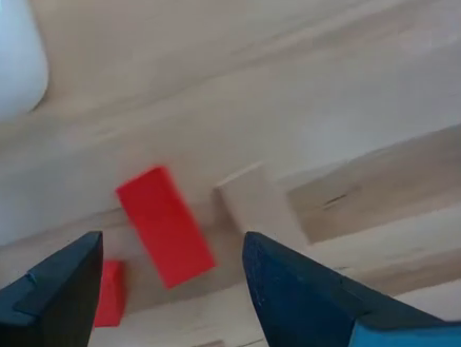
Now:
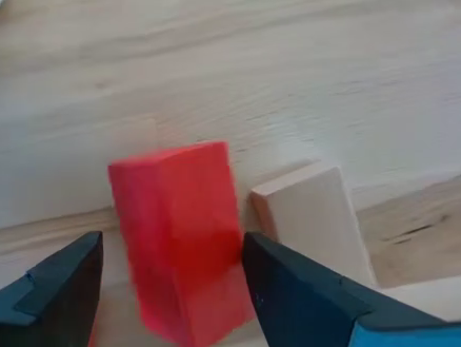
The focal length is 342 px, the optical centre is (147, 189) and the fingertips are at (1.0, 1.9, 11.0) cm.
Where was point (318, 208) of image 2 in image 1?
[254, 192]
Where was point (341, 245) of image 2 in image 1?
[278, 216]
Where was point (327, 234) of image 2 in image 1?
[264, 209]
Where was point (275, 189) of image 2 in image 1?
[225, 183]
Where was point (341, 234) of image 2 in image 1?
[273, 208]
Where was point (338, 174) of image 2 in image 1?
[263, 169]
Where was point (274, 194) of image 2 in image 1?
[225, 187]
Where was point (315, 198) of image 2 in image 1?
[251, 187]
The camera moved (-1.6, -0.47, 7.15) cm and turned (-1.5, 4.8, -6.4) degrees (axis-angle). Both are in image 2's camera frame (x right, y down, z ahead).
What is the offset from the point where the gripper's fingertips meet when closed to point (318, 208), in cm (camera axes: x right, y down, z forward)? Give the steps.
Match in image 1: (254, 192)
Lens distortion: small
With the camera's turn undone = (254, 192) rotated by (1.5, -4.8, 6.4) degrees = (223, 193)
Parallax in x = 223 - 318 = -95 px
Pixels from centre = 223 - 147 = 76 px
Depth = (focal length · move right - pixels from centre · move ahead) / parallax = (342 · (-1.6) - 76 · 7.15) / (-95) = (-547.2 - 543.4) / (-95) = -1090.6 / (-95) = 11.5 cm
Right of the camera = (x - centre x) · depth / focal length = (318 - 147) · 11.5 / 342 = 5.8 cm
Down from the camera = (y - centre y) · depth / focal length = (208 - 189) · 11.5 / 342 = 0.6 cm
From the fingertips = (right, down, depth) - fingertips = (5.8, 0.6, 11.5) - (1.0, 1.9, 11.0) = (4.8, -1.3, 0.5) cm
Between the fingers? maybe
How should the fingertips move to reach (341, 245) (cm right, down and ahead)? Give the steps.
Match in image 1: (278, 216)
Lens distortion: small
With the camera's turn undone = (278, 216) rotated by (1.5, -4.8, 6.4) degrees = (243, 219)
Parallax in x = 243 - 341 = -98 px
Pixels from centre = 243 - 147 = 96 px
Depth = (focal length · move right - pixels from centre · move ahead) / parallax = (342 · (-1.6) - 96 · 7.15) / (-98) = (-547.2 - 686.4) / (-98) = -1233.6 / (-98) = 12.6 cm
Right of the camera = (x - centre x) · depth / focal length = (341 - 147) · 12.6 / 342 = 7.1 cm
Down from the camera = (y - centre y) · depth / focal length = (245 - 189) · 12.6 / 342 = 2.1 cm
From the fingertips = (right, down, depth) - fingertips = (7.1, 2.1, 12.6) - (1.0, 1.9, 11.0) = (6.1, 0.2, 1.6) cm
Between the fingers? no
